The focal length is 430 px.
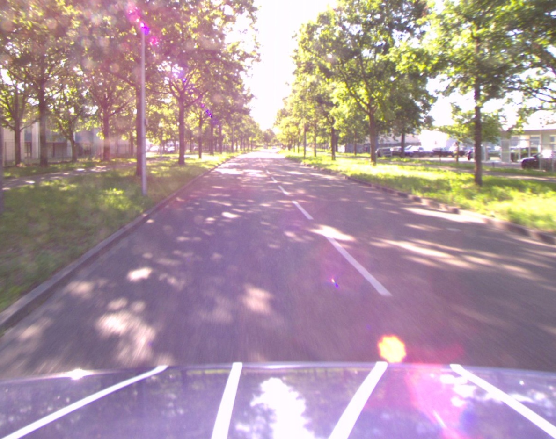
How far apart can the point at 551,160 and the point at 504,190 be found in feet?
55.0

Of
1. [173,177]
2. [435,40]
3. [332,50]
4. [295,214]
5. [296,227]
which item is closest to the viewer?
[296,227]

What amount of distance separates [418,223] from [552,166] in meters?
22.5

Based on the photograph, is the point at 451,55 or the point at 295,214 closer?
the point at 295,214

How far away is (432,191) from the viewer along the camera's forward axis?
44.9 ft

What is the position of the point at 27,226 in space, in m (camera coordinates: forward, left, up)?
(7.56, 4.62, -0.14)

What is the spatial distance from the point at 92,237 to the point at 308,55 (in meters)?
19.1

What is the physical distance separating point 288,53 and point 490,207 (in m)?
17.7

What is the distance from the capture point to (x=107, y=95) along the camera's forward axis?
1403 inches

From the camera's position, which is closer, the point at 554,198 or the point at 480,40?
the point at 554,198

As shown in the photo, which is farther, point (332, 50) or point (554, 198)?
point (332, 50)

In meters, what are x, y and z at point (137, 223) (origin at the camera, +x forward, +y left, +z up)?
(8.87, 2.98, -0.07)

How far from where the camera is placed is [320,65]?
71.5ft

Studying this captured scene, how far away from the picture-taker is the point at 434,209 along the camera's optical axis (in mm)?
11461

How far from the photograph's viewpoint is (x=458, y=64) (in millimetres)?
13583

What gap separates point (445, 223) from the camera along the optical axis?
952 cm

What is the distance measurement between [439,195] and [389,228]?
191 inches

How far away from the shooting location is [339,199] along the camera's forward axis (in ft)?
42.7

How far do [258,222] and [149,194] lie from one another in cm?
514

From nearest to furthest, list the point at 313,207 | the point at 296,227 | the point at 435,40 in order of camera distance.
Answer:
the point at 296,227, the point at 313,207, the point at 435,40

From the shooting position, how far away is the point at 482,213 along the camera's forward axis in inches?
388

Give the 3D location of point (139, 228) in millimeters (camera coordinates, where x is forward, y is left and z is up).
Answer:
(8569, 2835, -160)

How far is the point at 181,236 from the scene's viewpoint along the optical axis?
8.04 meters
